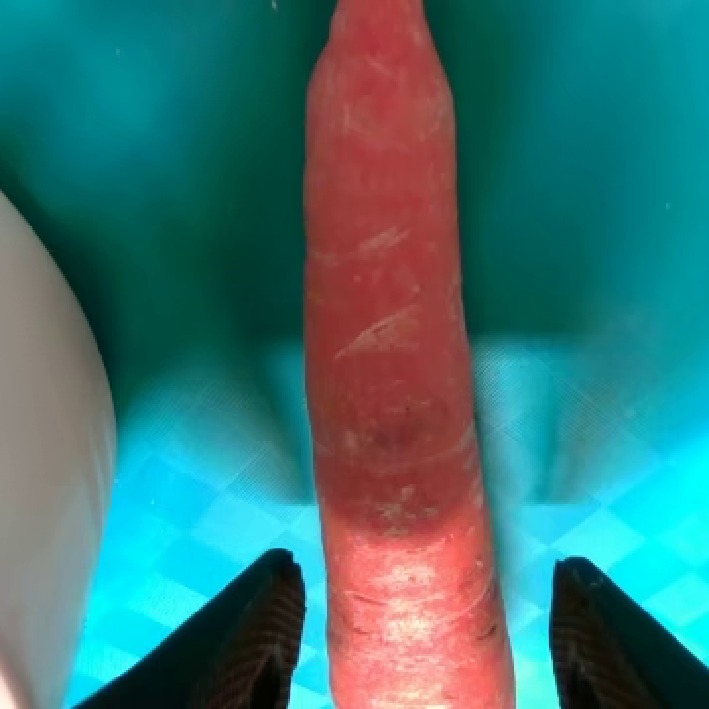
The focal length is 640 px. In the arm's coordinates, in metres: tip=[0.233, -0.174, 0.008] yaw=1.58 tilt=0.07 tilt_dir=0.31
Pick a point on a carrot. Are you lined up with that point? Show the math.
Carrot: pixel (416, 619)
Where the gripper would land: (422, 582)
Error right in the picture ≈ -0.001 m
Error up in the picture ≈ 0.004 m
Picture right, in the arm's axes = (cos(yaw), sin(yaw)) = (cos(1.58), sin(1.58)) = (-0.009, 1.000)
Picture up, in the arm's axes = (-sin(yaw), cos(yaw)) = (-1.000, -0.009)
Move = error right × picture right + error up × picture up = -0.001 × (-0.009, 1.000) + 0.004 × (-1.000, -0.009) = (-0.004, -0.001) m
Goal = tip + move = (0.233, -0.174) + (-0.004, -0.001) = (0.229, -0.175) m
Distance to move = √((-0.004)² + (-0.001)²) = 0.004 m
Lined up (within 0.02 m)? 0.004 < 0.02, so yes
